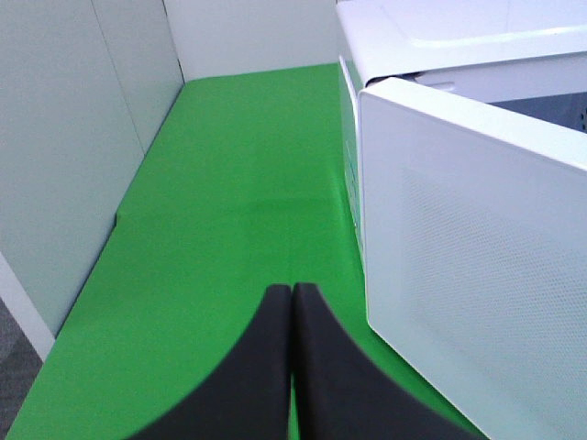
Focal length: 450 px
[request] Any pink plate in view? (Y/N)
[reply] N.
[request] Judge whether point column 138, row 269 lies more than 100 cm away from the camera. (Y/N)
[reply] N.
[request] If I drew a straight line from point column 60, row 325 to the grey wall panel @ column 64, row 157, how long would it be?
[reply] 22.7 cm.
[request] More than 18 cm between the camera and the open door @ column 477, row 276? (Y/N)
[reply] Y.
